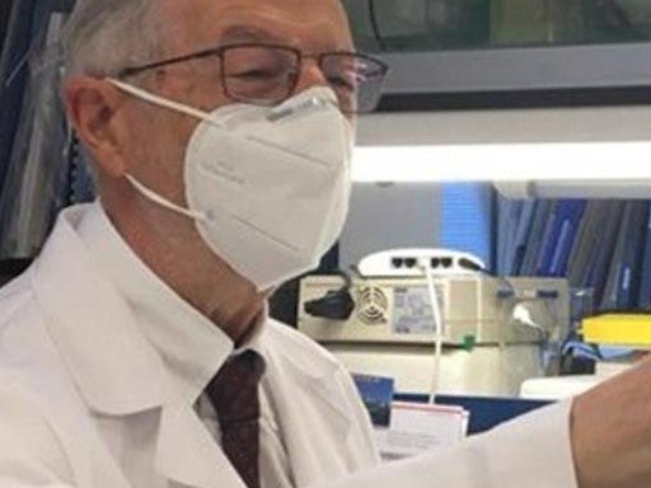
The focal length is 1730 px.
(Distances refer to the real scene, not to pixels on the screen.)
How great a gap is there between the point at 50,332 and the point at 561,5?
0.74 metres

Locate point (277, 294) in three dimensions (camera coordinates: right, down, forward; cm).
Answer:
(-6, 6, 206)

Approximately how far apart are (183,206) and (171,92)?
85 millimetres

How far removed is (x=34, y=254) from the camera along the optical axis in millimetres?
2203

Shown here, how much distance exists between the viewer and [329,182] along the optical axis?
1.32 metres

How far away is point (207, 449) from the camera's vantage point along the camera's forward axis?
1269mm

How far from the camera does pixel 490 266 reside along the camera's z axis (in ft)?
6.93

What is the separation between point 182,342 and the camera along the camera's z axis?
129 centimetres

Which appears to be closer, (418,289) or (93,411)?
(93,411)

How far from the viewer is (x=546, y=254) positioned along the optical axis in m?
2.10

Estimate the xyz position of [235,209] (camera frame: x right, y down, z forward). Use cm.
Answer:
(-7, -3, 129)

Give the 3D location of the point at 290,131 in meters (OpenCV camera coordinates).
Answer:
(-0.03, -0.08, 1.29)

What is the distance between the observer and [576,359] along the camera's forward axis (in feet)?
6.40

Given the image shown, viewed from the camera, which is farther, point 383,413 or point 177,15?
point 383,413

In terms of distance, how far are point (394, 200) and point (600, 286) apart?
0.28m

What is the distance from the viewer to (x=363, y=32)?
74.4 inches

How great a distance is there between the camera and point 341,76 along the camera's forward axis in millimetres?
1322

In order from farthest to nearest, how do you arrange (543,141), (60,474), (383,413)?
(383,413)
(543,141)
(60,474)

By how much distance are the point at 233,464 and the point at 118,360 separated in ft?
0.46

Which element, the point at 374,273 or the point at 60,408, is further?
the point at 374,273

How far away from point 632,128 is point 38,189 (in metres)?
0.91

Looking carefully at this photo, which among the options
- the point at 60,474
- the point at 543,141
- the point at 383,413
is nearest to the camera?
the point at 60,474
